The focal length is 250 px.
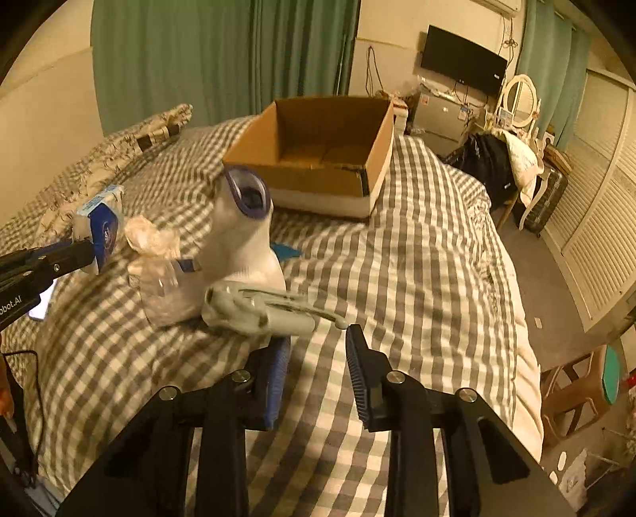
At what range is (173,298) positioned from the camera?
0.600 feet

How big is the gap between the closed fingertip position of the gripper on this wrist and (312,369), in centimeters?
3.1

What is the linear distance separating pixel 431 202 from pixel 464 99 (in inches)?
77.06

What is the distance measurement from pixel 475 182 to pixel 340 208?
1.414ft

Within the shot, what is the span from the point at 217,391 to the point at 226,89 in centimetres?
206.4

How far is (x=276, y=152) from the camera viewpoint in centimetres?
42.0

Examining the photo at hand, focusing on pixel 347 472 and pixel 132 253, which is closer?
pixel 347 472

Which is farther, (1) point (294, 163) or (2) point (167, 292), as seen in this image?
(1) point (294, 163)

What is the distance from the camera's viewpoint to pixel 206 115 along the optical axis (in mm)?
1315

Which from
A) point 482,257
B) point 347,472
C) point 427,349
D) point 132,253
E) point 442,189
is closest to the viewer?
point 347,472

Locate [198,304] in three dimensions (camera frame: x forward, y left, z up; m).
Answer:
(0.186, 0.100, -0.031)

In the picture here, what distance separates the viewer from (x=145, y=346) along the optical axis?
160mm

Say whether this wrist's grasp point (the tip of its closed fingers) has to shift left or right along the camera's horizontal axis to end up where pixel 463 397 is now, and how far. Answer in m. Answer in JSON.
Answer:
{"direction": "right", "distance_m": 0.046}

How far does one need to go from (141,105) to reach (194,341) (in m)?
1.307

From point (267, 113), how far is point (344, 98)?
136mm

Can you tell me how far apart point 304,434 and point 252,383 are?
67mm

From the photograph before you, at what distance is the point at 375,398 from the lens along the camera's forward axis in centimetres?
6.9

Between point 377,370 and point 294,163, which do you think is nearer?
point 377,370

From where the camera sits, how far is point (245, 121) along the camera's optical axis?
1.498 ft

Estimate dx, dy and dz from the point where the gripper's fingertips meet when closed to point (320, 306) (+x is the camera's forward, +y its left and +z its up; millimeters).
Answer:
(68, -1, 5)

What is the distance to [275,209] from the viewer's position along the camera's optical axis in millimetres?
365

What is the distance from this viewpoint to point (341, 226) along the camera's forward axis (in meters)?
0.317

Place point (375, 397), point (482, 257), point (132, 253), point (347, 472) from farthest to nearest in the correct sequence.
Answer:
point (482, 257) > point (132, 253) > point (347, 472) > point (375, 397)

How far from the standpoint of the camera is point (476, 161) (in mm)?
900

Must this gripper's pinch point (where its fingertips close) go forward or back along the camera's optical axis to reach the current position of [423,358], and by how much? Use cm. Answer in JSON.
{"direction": "forward", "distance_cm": 4.5}

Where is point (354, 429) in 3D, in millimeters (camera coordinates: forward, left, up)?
(117, -21, -94)

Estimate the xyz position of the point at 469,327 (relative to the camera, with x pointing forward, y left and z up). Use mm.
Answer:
(182, -134, -53)
